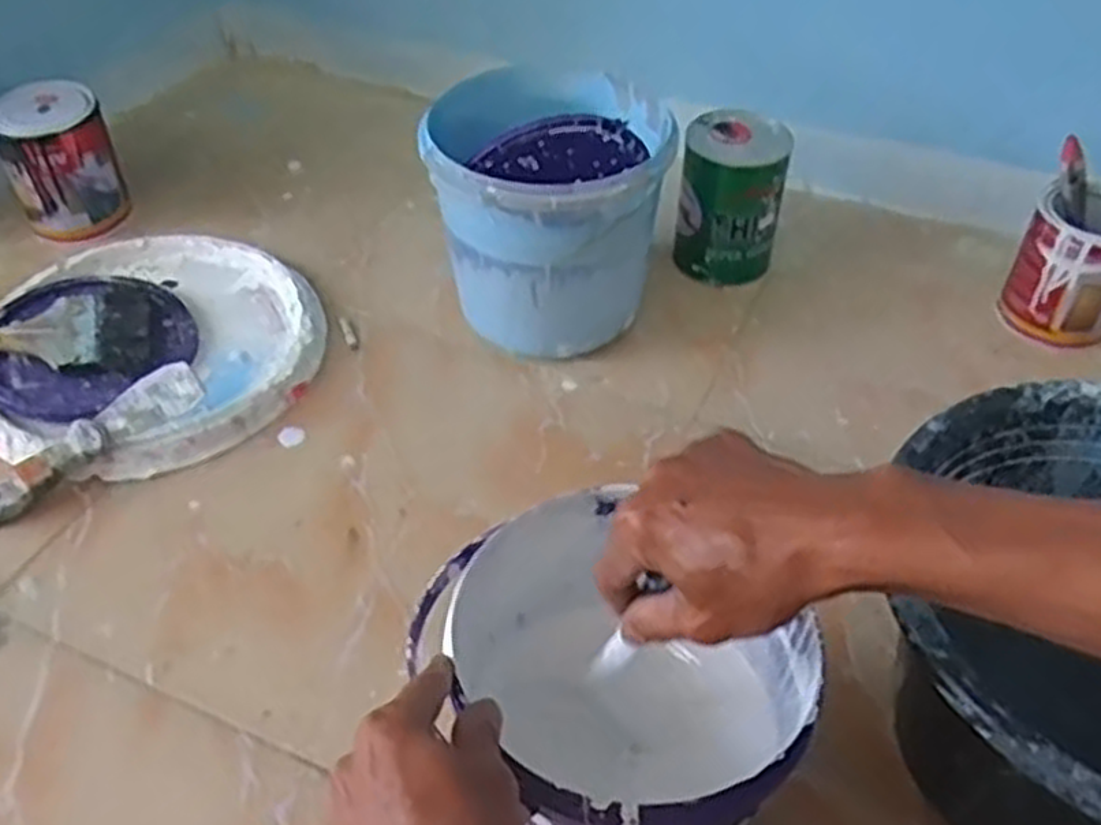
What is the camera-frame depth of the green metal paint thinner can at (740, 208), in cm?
96.7
